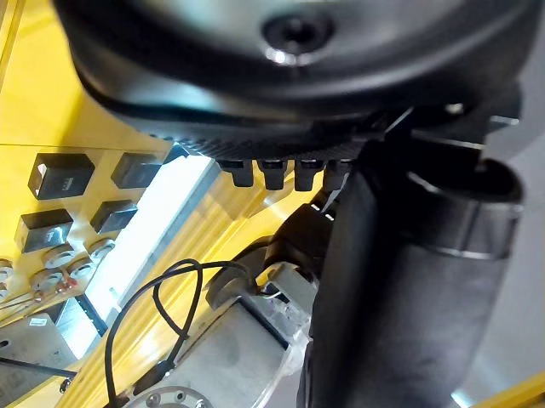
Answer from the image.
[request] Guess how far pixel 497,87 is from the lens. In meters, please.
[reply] 0.045
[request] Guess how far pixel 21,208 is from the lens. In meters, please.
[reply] 0.663
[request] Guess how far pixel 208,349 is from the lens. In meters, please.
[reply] 0.228
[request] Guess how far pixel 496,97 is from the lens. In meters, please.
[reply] 0.047
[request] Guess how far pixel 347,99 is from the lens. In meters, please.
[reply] 0.048
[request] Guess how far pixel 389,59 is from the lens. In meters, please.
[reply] 0.042
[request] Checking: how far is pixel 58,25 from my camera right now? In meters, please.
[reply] 0.432
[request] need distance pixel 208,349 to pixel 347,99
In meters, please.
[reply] 0.241
